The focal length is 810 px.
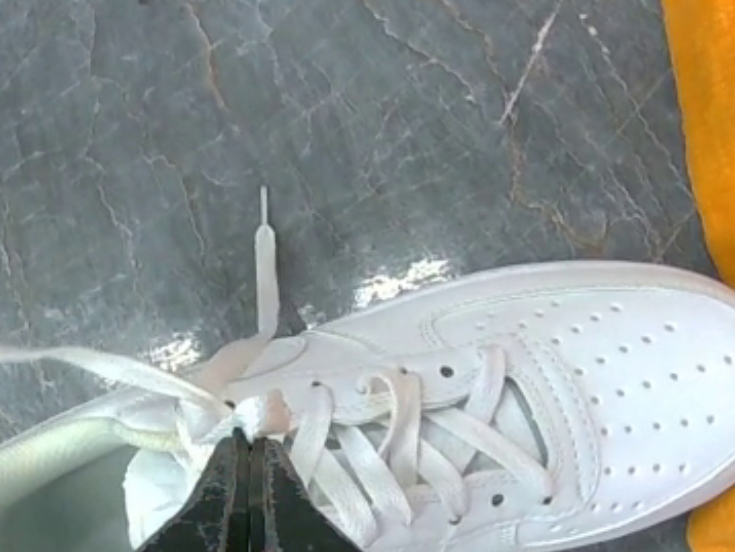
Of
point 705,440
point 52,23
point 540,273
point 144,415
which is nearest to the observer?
point 144,415

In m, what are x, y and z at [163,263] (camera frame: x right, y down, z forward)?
(-0.089, -0.005, 0.343)

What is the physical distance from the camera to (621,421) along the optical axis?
0.782ft

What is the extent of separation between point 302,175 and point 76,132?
0.113 metres

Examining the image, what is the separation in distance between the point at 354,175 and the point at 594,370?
0.136 m

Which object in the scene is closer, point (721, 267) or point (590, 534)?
point (590, 534)

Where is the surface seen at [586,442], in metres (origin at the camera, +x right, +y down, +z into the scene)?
(0.061, 0.048, 0.234)

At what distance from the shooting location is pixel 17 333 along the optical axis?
13.72 inches

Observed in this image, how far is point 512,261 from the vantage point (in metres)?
0.316

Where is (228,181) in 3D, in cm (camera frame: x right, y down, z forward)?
(-6.0, -4.0, 34.6)

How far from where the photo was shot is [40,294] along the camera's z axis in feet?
1.151

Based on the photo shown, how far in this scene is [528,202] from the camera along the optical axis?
0.320 meters

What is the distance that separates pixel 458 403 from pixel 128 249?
0.590ft

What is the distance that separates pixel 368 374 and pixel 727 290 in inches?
4.47

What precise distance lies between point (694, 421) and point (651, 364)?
2.0cm

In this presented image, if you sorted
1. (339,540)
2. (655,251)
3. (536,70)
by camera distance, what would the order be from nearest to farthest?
1. (339,540)
2. (655,251)
3. (536,70)

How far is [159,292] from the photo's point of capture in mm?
340

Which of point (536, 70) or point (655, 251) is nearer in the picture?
point (655, 251)

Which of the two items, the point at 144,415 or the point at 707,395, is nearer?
the point at 144,415

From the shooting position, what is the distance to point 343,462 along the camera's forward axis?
21.7 cm

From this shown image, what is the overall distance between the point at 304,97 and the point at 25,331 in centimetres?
16.2

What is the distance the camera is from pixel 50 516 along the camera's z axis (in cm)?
27.7

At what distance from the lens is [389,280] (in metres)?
0.323
